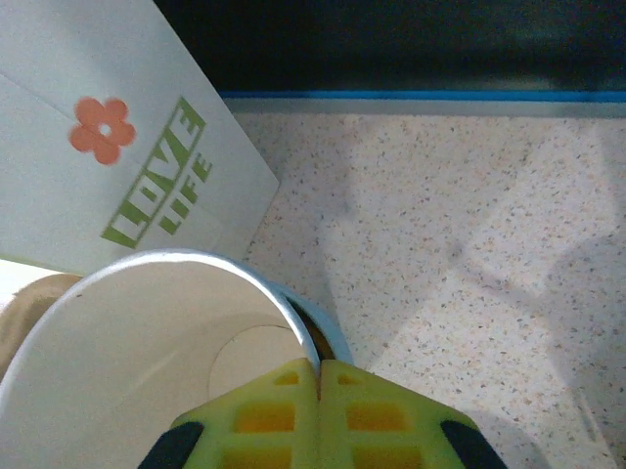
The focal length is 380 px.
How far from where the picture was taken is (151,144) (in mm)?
170

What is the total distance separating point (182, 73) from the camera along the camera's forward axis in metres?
0.172

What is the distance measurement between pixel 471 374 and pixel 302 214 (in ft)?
0.538

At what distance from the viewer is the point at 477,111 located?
11.95 inches

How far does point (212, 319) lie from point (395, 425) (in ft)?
0.315

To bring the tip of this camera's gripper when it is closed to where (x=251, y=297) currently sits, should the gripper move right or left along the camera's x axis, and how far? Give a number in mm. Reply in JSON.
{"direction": "left", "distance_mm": 24}

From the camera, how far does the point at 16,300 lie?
0.222m

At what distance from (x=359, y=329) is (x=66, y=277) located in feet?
0.610

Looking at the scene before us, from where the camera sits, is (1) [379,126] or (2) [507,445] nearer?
(2) [507,445]

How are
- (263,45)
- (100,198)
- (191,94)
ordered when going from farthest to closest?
1. (263,45)
2. (191,94)
3. (100,198)

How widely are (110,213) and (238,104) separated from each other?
0.217 metres

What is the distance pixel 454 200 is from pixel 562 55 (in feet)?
0.428

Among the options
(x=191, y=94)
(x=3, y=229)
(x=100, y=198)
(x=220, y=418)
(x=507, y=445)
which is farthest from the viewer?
(x=507, y=445)

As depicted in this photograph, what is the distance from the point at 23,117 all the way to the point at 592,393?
0.314 m

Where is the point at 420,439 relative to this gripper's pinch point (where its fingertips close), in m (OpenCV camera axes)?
(0.015, -0.004, -0.035)

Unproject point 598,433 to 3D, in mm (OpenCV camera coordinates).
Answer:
(168, 116, 225)

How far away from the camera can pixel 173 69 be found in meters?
0.166

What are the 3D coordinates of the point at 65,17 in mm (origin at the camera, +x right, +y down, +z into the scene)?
(-77, -69, 117)

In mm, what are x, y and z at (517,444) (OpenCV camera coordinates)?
(124, 125, 231)

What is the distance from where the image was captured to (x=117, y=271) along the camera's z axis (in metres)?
0.103

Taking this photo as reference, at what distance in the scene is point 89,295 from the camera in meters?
0.105

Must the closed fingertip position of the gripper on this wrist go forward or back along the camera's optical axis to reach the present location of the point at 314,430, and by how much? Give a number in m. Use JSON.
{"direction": "back", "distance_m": 0.032}

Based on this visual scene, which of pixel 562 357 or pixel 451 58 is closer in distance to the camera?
pixel 562 357

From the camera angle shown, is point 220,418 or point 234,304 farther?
point 234,304

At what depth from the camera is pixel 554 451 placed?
0.226 meters

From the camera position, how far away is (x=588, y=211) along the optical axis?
26.3cm

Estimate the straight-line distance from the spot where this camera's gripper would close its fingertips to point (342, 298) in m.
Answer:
0.185
